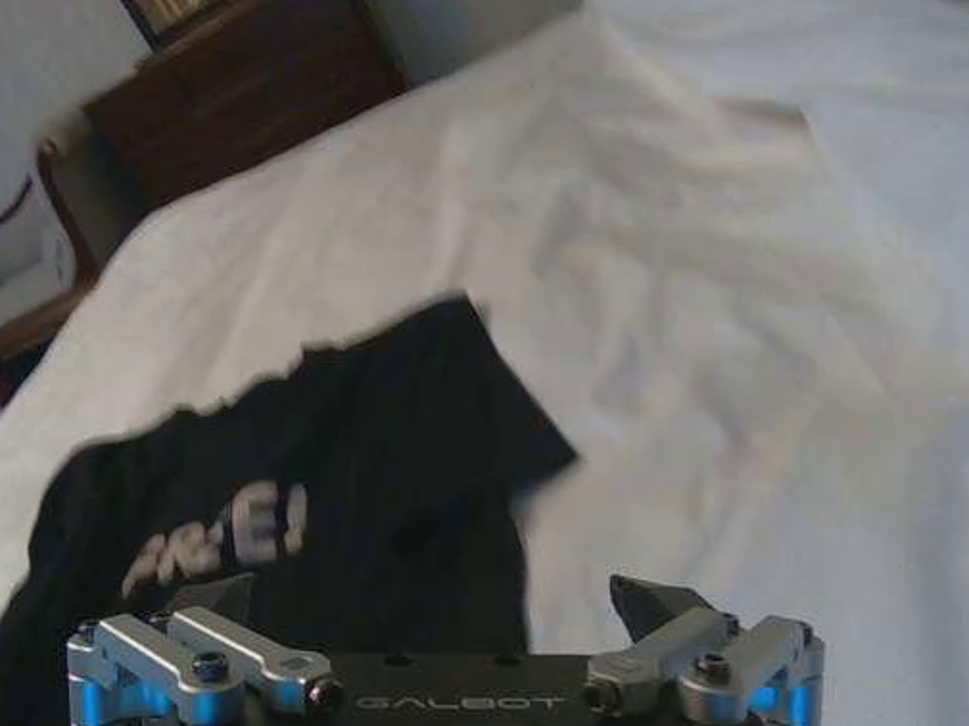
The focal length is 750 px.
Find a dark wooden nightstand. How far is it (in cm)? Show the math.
Location: (284, 60)
Edges: (112, 145), (369, 16)
Size in the image = √((369 - 112)² + (145 - 16)²) = 288 px
True size ≈ 112.8 cm
Distance from the camera = focal length · true size / size in the image = 750 · 112.8 / 288 = 293.8 cm
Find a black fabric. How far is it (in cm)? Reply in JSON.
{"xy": [354, 483], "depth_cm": 54.7}
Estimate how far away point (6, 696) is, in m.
0.533
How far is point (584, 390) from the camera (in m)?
0.508
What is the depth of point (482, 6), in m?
3.100
